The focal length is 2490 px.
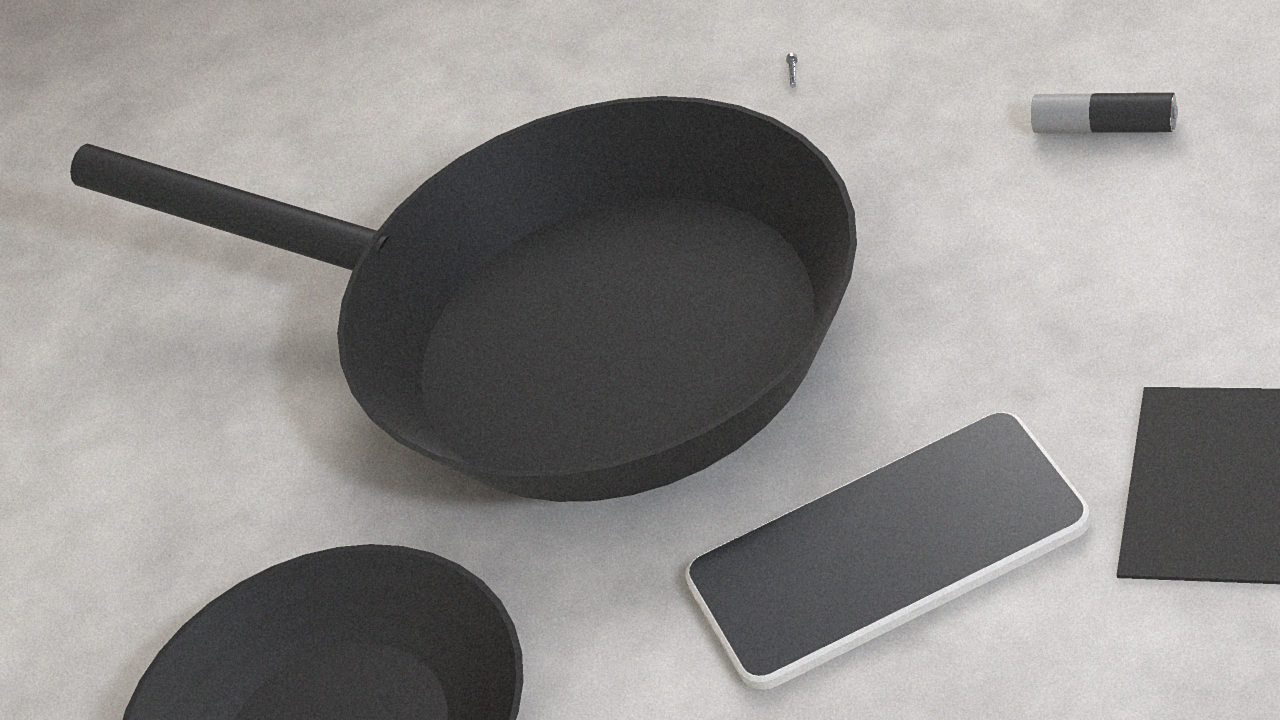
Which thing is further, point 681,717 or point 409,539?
point 409,539

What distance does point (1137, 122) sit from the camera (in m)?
1.15

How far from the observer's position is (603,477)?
1.04 m

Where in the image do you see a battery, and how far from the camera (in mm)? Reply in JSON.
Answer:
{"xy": [1104, 112], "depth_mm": 1151}

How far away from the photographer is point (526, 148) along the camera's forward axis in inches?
47.29

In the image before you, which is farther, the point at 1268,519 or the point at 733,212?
the point at 733,212

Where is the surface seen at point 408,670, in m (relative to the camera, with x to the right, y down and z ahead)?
(-0.096, 0.129, 1.034)

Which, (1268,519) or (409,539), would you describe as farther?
(409,539)

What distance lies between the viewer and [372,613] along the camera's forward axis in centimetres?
105.3

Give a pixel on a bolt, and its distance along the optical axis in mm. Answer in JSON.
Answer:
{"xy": [792, 62], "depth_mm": 1250}

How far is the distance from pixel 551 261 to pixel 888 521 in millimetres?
249

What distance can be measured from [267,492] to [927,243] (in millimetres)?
322

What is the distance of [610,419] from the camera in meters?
1.11

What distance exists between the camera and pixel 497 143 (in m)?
1.20

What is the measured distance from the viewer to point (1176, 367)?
1.05m

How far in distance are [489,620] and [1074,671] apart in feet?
0.78

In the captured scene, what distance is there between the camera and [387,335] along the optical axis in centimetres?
115.2

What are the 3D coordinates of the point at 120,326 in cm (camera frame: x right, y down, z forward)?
(-25.9, -1.7, 124.1)

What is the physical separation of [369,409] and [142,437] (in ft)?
0.49
